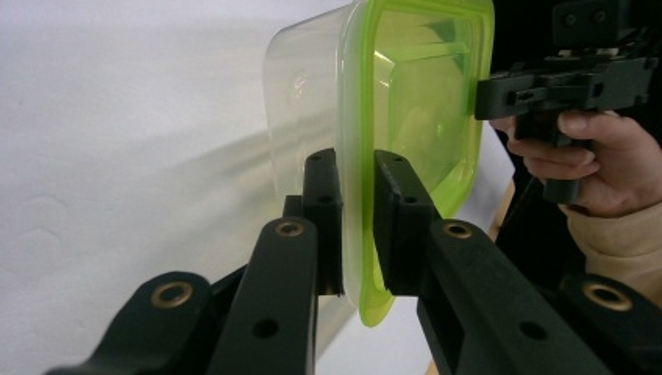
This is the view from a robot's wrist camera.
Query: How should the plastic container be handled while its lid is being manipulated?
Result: The container should be held steadily with moderate pressure so that its thin plastic walls do not bend or slip.
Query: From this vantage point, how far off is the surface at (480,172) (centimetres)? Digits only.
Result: 37.2
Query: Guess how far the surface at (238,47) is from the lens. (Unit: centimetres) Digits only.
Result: 19.1
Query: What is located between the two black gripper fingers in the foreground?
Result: The rim of a clear plastic container with a green lid is between the two gripper fingers.
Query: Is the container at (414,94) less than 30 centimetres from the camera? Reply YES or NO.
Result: YES
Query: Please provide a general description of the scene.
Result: A black gripper in the foreground is positioned around the edge of a clear plastic container with a translucent green lid. A white surface fills the left side of the view. On the right, a person's hand holds a black handheld device that reaches towards the lid.
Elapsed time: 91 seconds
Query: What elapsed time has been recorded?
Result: The recorded elapsed time is 91 seconds.
